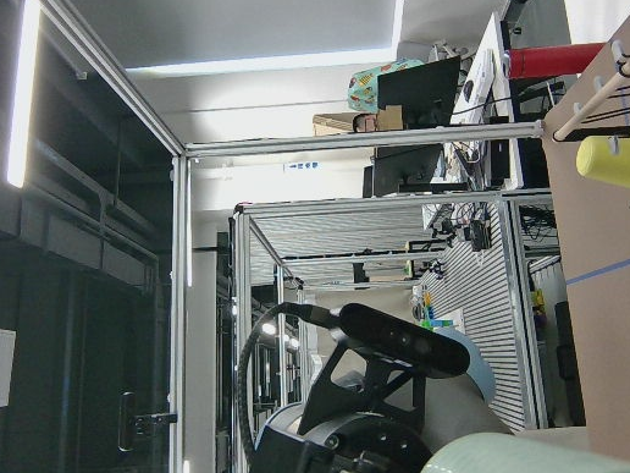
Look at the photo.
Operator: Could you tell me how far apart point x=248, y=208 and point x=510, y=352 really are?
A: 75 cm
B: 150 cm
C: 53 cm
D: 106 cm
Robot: D
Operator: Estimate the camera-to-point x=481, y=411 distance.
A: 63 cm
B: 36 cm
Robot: B
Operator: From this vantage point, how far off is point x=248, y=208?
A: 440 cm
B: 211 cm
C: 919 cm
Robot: B
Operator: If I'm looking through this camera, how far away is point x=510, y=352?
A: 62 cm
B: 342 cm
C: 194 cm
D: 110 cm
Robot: C
